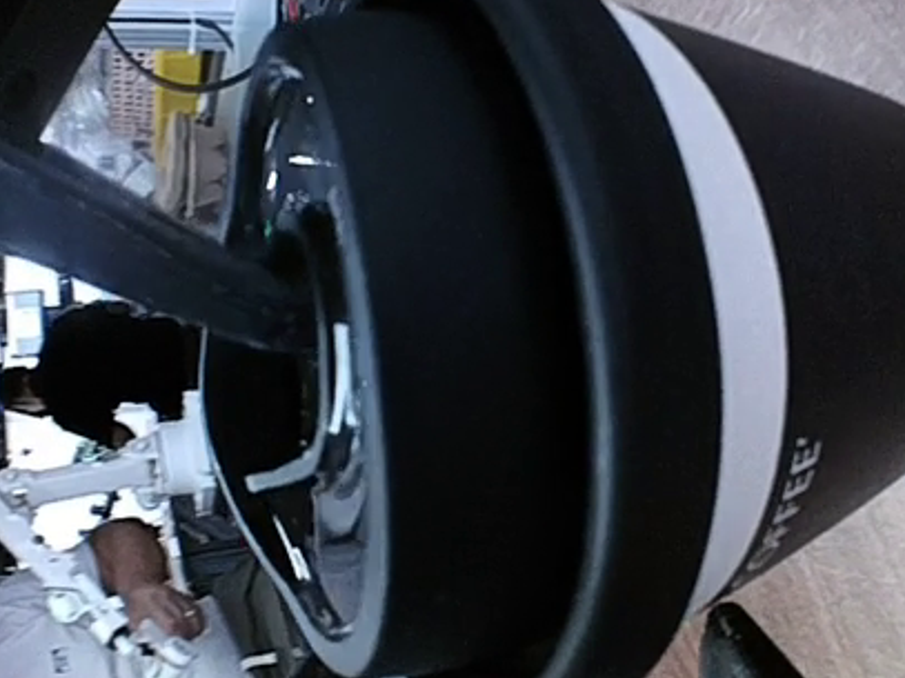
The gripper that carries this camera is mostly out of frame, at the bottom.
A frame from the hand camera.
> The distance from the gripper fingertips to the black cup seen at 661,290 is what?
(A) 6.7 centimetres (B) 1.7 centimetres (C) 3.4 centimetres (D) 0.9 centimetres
(A) 6.7 centimetres
